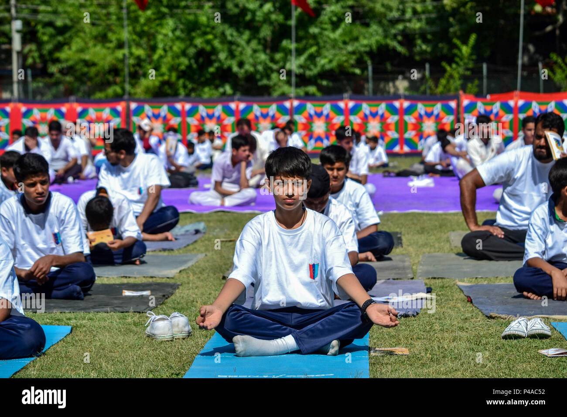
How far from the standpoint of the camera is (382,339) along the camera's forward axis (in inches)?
243

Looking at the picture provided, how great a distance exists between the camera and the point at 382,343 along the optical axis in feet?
19.8

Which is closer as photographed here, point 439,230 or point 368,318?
point 368,318

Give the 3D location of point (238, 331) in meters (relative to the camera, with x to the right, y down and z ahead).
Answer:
(-0.30, 0.82, 5.64)

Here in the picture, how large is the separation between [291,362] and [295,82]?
29798 millimetres

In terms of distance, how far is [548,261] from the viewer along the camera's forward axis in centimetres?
744

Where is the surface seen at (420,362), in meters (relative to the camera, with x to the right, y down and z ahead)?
(0.89, 1.00, 5.50)

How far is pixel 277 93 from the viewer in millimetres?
33781

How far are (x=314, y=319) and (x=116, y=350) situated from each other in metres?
1.44

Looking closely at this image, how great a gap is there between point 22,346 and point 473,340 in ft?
10.3

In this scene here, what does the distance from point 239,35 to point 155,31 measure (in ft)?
12.1

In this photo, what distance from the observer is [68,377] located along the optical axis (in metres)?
5.27

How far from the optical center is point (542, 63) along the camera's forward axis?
116 ft

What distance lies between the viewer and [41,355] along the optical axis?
5.86 metres

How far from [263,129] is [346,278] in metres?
21.0

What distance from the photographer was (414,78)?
33.6 m

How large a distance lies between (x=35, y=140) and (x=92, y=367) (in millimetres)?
13466

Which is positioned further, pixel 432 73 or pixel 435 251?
pixel 432 73

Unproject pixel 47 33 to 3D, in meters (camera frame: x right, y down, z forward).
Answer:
(-10.57, -7.83, 38.09)

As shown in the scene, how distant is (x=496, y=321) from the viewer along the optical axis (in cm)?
659

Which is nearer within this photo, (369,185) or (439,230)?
(439,230)
